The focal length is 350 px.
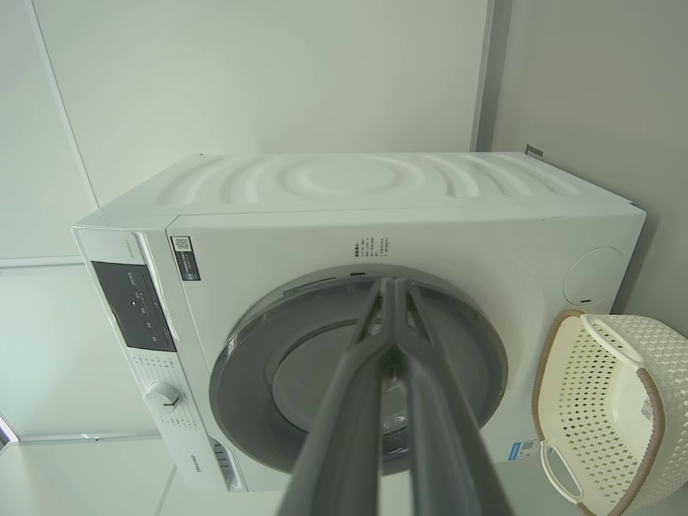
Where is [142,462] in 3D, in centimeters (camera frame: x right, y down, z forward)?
(-71.9, 73.4, 131.3)

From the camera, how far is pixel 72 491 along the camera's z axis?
1.246 meters

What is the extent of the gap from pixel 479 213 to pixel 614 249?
0.684 ft

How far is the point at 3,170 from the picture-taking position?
0.971 meters

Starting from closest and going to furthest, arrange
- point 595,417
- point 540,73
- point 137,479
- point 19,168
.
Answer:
point 595,417
point 540,73
point 19,168
point 137,479

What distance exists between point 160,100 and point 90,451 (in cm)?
129.7

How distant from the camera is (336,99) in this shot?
90.5 cm

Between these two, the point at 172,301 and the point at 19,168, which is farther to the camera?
the point at 19,168

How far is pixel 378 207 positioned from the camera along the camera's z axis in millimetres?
479

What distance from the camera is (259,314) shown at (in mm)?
458

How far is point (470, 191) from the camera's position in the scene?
52.4 centimetres

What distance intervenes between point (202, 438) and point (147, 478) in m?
0.944

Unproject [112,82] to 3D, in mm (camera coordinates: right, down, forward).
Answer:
(-556, -425, 886)

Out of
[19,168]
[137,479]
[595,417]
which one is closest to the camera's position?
[595,417]

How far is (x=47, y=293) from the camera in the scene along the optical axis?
1.138 meters

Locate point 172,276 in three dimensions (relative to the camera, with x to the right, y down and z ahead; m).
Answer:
(-0.212, 0.023, 0.460)

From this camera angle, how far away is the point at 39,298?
45.08 inches

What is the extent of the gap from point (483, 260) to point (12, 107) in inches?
45.47

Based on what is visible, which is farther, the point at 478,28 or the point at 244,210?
the point at 478,28

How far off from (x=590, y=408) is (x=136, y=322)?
722mm

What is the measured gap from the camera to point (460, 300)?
452mm

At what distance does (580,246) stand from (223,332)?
508 mm
